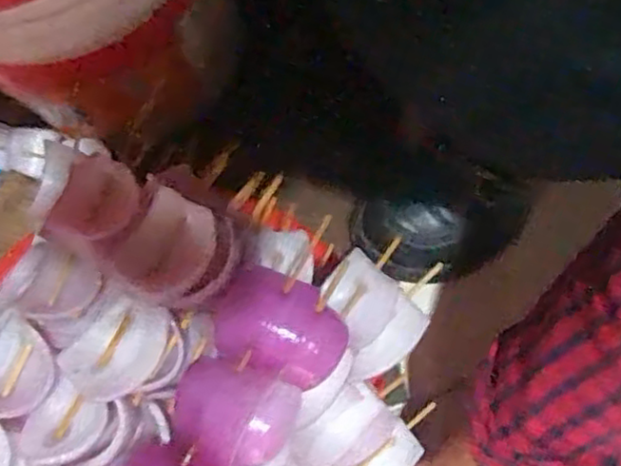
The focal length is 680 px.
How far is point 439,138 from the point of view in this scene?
0.519 meters

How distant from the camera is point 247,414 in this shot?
0.318m

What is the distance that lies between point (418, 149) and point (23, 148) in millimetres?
330

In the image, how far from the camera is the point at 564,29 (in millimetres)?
482

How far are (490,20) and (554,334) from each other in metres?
0.278

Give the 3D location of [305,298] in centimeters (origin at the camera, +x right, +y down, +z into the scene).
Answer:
(-0.1, 3.1, 33.3)

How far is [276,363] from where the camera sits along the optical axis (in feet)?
1.059

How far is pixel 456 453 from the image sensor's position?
39.3 centimetres

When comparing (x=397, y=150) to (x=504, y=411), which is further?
(x=397, y=150)

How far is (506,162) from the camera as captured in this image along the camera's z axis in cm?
51.5

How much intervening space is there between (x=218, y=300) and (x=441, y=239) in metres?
0.248

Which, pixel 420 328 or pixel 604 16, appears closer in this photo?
pixel 420 328

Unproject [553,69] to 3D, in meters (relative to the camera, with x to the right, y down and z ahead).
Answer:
(0.184, -0.123, 0.495)

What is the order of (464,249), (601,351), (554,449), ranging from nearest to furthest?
1. (601,351)
2. (554,449)
3. (464,249)

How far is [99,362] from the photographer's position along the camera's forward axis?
33.3 cm

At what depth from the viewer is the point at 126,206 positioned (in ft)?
1.126

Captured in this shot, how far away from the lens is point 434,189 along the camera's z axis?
52.4cm

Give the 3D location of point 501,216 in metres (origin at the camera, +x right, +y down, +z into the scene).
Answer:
(0.152, -0.013, 0.523)

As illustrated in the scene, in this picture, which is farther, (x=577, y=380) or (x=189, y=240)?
(x=189, y=240)

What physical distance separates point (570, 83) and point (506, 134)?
6.0cm

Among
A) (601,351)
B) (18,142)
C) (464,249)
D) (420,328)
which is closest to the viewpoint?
(601,351)

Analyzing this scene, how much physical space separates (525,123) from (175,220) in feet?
0.979

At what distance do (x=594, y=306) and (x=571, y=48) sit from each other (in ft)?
0.915
